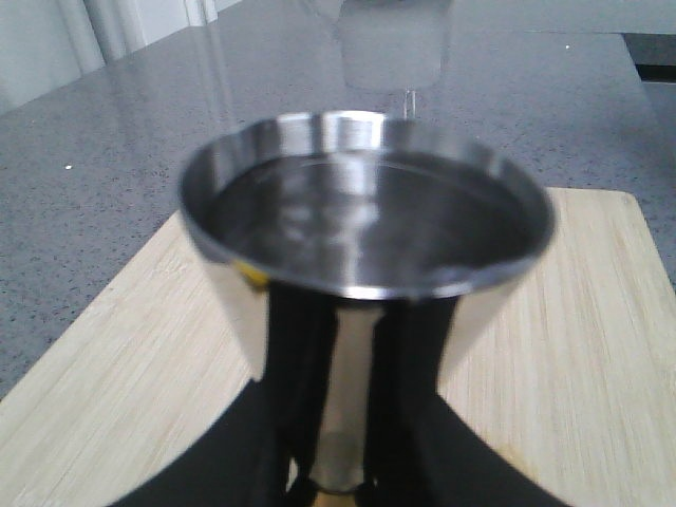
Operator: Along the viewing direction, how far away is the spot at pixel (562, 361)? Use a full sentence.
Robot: The z-distance from the camera to the spot at pixel (562, 361) is 215 mm.
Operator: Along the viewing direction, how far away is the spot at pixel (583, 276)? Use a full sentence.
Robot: The z-distance from the camera to the spot at pixel (583, 276) is 258 mm.
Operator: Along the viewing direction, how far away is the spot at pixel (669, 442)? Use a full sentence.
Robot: The z-distance from the camera to the spot at pixel (669, 442) is 183 mm.
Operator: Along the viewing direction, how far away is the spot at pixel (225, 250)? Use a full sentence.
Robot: The z-distance from the camera to the spot at pixel (225, 250) is 56 mm.
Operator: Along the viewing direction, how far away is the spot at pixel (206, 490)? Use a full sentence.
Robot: The z-distance from the camera to the spot at pixel (206, 490) is 62 mm.
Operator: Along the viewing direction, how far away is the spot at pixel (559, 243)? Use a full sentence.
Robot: The z-distance from the camera to the spot at pixel (559, 243) is 281 mm.
